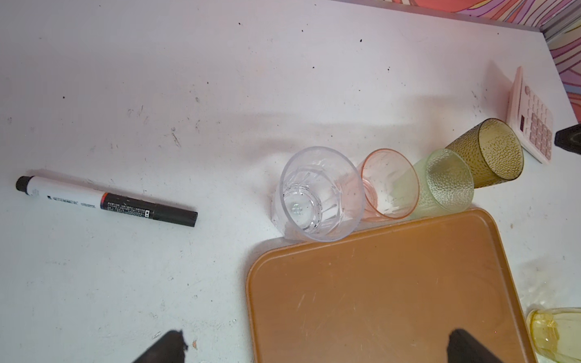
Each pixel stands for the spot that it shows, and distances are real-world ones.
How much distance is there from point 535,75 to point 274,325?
2.277 feet

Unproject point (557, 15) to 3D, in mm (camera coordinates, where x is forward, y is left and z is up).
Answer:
(599, -625, 363)

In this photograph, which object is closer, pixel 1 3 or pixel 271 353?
pixel 271 353

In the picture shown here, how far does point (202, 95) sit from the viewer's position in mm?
337

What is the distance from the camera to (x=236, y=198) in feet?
1.032

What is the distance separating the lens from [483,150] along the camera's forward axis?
0.307 meters

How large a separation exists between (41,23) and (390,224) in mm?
440

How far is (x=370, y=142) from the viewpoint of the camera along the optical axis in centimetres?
38.5

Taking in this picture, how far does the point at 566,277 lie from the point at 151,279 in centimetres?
62.2

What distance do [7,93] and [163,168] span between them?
0.148m

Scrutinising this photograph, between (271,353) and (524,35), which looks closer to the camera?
(271,353)

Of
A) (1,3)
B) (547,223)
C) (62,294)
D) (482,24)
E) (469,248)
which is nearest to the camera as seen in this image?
(62,294)

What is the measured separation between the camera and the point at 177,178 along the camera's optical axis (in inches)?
11.99

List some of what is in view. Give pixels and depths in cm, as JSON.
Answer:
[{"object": "table", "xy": [91, 78], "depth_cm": 31.1}]

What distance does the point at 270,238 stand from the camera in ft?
1.025

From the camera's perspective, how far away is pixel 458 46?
49.6cm

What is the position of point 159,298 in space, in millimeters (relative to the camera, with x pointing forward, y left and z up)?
(271, 124, -104)

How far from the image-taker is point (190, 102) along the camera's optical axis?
331 millimetres
